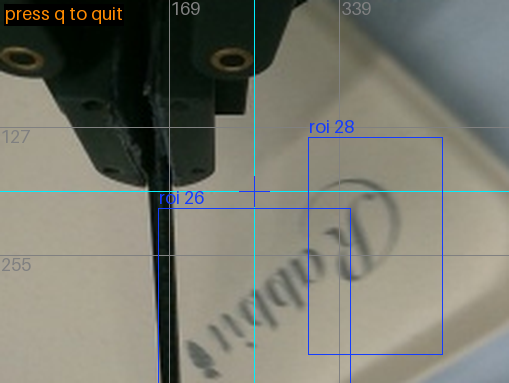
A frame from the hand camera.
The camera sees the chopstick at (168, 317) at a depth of 13 cm.
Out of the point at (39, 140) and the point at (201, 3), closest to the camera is the point at (201, 3).
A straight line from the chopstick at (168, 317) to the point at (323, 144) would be 7 cm long.
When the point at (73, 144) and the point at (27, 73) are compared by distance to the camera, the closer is the point at (27, 73).
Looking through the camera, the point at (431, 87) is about 15 cm away.
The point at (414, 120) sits 15 cm from the camera.
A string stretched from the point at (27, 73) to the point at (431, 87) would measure 11 cm.
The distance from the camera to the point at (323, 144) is 16 cm.
